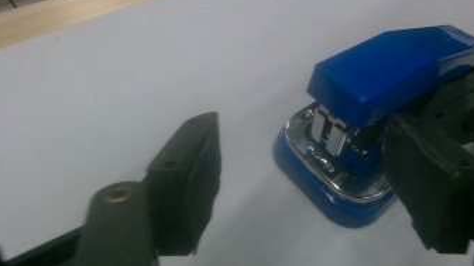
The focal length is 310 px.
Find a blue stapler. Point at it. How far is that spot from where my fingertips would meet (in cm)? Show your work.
Where the fingertips would meet: at (298, 135), depth ≈ 11.4 cm
Blue stapler: at (368, 82), depth ≈ 10.0 cm
Forward = object depth − fingertip depth = 10.0 − 11.4 = -1.4 cm
Right of the fingertips ≈ 2.2 cm
Down from the fingertips ≈ -1.8 cm
Straight-line distance = √(forward² + right² + down²) = √((-1.4)² + 2.2² + (-1.8)²) = 3.2 cm
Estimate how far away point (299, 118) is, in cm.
14.1
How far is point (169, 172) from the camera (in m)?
0.068
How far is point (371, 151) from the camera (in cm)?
12.5
